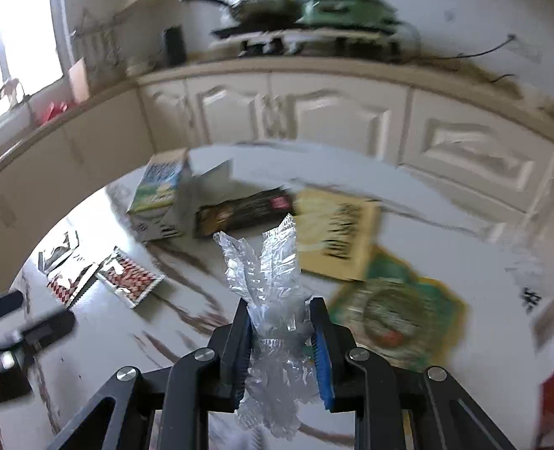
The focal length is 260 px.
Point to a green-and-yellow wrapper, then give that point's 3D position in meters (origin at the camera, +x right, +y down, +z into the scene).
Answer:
(400,318), at (0.082, 0.061, 0.151)

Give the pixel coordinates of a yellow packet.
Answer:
(336, 234)

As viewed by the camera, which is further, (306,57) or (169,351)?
(306,57)

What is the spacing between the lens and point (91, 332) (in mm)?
159

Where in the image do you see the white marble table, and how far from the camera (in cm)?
[492,348], 12.3 cm

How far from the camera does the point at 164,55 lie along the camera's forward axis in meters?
1.111

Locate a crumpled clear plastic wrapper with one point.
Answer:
[269,288]

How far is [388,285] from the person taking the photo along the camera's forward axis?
6.76 inches

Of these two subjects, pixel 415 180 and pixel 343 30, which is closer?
pixel 415 180

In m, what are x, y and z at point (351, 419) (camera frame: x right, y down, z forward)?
(0.041, 0.107, 0.111)

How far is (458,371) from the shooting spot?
11.8 cm

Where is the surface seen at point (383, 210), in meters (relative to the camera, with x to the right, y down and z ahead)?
(0.102, -0.015, 0.239)

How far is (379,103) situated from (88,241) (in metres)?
0.656

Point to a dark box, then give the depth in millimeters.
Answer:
(244, 213), 239 millimeters

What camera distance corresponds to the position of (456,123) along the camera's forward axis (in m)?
0.480

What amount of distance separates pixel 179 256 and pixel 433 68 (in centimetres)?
84.5

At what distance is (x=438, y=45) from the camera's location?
73.6cm

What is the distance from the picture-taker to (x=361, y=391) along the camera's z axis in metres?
0.057

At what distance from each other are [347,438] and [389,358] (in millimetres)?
54

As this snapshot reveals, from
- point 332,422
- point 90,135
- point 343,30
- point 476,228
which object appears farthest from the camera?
point 90,135

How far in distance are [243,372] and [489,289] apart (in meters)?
0.205

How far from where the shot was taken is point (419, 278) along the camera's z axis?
6.87 inches

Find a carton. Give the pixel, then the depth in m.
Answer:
(160, 196), 0.222 m
